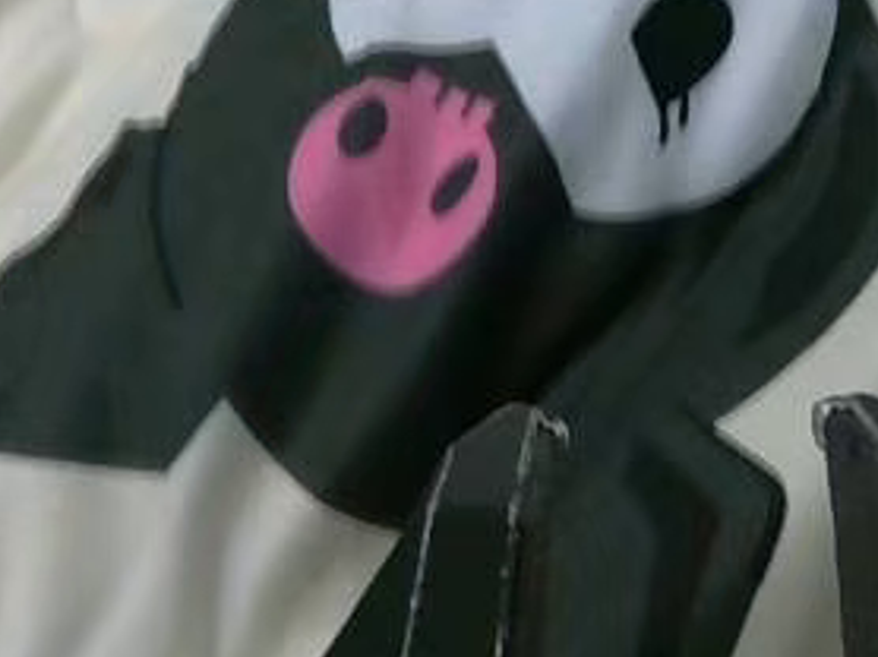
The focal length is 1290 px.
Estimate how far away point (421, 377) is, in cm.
21.5
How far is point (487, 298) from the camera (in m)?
0.216
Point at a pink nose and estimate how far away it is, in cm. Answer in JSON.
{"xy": [393, 159], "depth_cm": 22.2}
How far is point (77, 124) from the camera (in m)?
0.270
